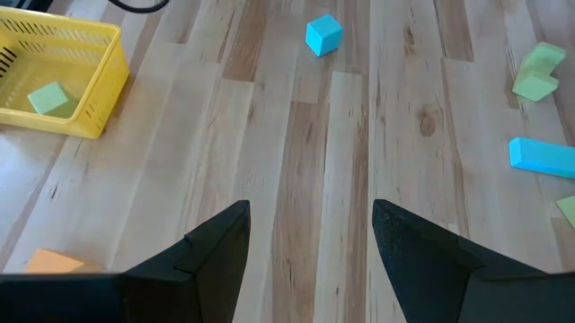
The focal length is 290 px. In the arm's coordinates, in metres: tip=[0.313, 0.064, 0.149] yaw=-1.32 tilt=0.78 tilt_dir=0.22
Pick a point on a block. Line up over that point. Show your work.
Block: at (324, 32)
Going straight down, the gripper lands at: (295, 263)
Gap right in the image ≈ 0.034 m
Gap up in the image ≈ 0.249 m
Image right, in the arm's axes = (cos(yaw), sin(yaw)) = (cos(-1.32), sin(-1.32)) = (0.248, -0.969)
Image up, in the arm's axes = (-sin(yaw), cos(yaw)) = (0.969, 0.248)
Move = gap right · image right + gap up · image up = 0.034 · (0.248, -0.969) + 0.249 · (0.969, 0.248) = (0.250, 0.029) m
Target = tip + move = (0.313, 0.064) + (0.250, 0.029) = (0.563, 0.093) m
Distance to move = √(0.250² + 0.029²) = 0.252 m
Lined up before moving (within 0.02 m)? 0.252 ≥ 0.02, so no
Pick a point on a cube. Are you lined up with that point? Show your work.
Cube: at (52, 102)
Going straight down, the gripper lands at: (295, 263)
Gap right in the image ≈ -0.237 m
Gap up in the image ≈ 0.143 m
Image right, in the arm's axes = (cos(yaw), sin(yaw)) = (cos(-1.32), sin(-1.32)) = (0.248, -0.969)
Image up, in the arm's axes = (-sin(yaw), cos(yaw)) = (0.969, 0.248)
Move = gap right · image right + gap up · image up = -0.237 · (0.248, -0.969) + 0.143 · (0.969, 0.248) = (0.080, 0.265) m
Target = tip + move = (0.313, 0.064) + (0.080, 0.265) = (0.393, 0.329) m
Distance to move = √(0.080² + 0.265²) = 0.277 m
Lined up (within 0.02 m)? 0.277 ≥ 0.02, so no
